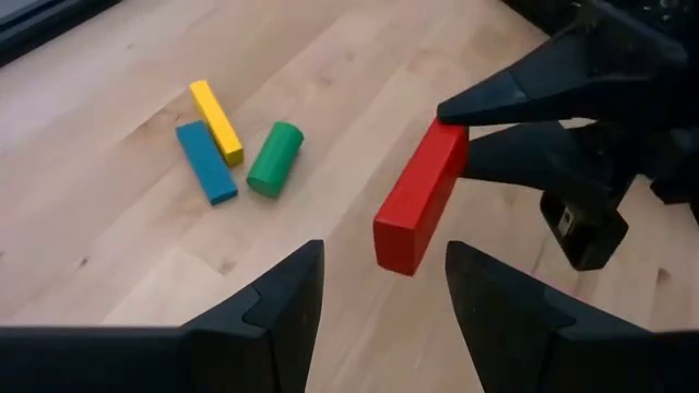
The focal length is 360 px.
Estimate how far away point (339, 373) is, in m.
0.27
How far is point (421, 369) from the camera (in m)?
0.29
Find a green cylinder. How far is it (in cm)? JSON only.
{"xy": [273, 158], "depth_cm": 29.5}
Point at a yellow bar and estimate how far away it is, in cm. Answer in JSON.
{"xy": [216, 120], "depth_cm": 29.8}
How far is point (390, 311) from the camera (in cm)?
30.0
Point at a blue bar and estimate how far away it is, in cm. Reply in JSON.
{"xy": [205, 162], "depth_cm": 29.0}
